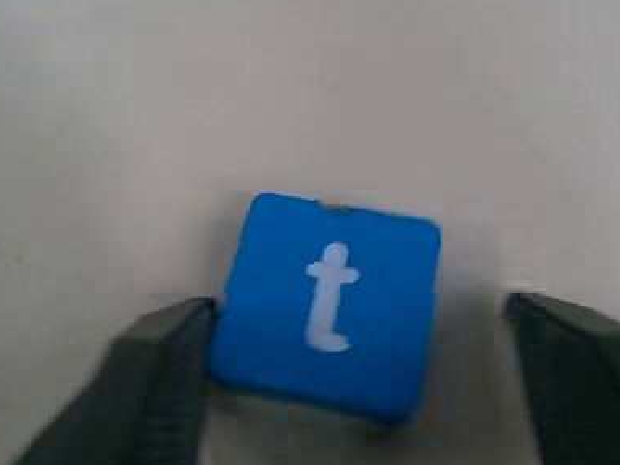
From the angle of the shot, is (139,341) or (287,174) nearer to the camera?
(139,341)

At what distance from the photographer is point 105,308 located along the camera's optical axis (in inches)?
4.29

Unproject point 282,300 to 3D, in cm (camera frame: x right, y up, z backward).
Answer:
(-0.4, -1.0, -9.7)

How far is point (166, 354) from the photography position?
2.95 inches

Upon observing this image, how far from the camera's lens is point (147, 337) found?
7.8cm

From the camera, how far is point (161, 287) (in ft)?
0.363

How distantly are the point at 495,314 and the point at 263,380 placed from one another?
0.041 m

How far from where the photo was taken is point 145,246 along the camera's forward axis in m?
0.114

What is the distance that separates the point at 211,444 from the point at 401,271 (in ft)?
0.132

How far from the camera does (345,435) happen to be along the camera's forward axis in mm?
98

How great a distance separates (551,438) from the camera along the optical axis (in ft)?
0.266

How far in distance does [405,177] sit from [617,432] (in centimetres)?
6.3

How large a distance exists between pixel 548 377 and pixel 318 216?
4.2 cm

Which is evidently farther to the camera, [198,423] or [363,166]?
[363,166]

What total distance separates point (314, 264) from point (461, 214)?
3.2cm

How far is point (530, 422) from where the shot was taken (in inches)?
3.79

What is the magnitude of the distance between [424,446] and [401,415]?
0.013m

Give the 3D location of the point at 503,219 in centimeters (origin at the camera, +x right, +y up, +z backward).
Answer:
(3.5, 0.2, -11.4)

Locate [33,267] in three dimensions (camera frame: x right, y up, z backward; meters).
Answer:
(-0.048, -0.006, -0.112)

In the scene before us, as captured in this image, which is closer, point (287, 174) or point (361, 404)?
point (361, 404)

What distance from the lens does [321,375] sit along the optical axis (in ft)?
0.296
